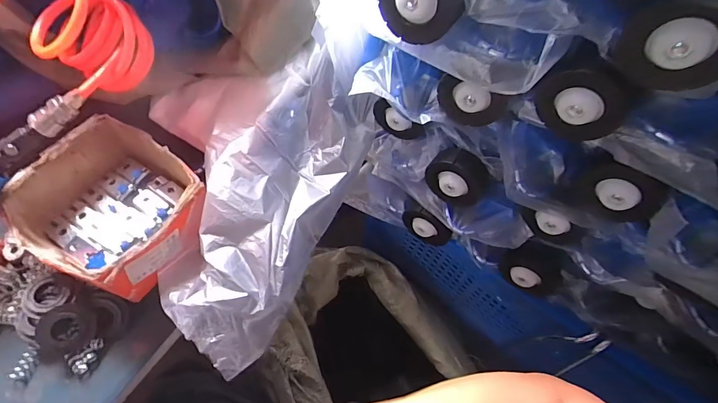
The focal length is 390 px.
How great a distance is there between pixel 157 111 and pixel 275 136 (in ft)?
0.649

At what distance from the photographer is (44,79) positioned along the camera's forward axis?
493 millimetres

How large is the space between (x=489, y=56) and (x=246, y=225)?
10.78 inches

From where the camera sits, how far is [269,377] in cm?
58.7

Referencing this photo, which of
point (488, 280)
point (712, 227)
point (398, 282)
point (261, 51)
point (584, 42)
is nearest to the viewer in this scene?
point (584, 42)

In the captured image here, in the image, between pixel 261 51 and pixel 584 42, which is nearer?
pixel 584 42

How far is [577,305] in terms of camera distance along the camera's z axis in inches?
18.71

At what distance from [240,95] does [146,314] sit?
0.265m

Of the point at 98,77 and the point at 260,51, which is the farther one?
the point at 260,51

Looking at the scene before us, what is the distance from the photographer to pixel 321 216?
439 millimetres

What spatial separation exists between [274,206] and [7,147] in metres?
0.236

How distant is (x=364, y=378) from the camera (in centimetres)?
70.7

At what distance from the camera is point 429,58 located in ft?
1.136

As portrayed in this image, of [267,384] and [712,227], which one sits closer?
[712,227]

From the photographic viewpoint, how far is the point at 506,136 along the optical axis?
0.405m

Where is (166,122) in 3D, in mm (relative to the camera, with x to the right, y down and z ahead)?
(-255, -105, 509)

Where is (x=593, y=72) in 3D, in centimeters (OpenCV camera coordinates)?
(18.6, -10.3, 30.6)

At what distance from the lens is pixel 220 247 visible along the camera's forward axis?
1.233 ft

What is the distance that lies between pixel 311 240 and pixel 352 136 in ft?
0.468

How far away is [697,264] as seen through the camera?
346mm

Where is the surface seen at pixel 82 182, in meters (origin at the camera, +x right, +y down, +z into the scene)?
(-0.314, -0.022, 0.437)

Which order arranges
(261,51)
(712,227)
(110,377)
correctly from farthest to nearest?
(261,51), (110,377), (712,227)

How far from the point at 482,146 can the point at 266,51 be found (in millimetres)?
268
